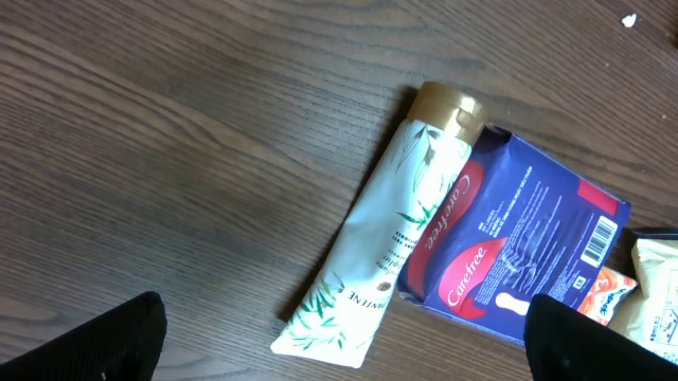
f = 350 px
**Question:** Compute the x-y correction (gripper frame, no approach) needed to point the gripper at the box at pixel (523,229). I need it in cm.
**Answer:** 11.5 to the right, 4.2 down

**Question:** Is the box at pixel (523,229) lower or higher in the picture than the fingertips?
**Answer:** higher

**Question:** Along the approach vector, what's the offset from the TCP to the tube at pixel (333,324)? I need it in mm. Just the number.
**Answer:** 97

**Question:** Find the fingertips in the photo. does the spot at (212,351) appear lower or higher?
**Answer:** lower

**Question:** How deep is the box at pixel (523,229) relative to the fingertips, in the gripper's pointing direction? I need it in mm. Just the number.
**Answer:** 111

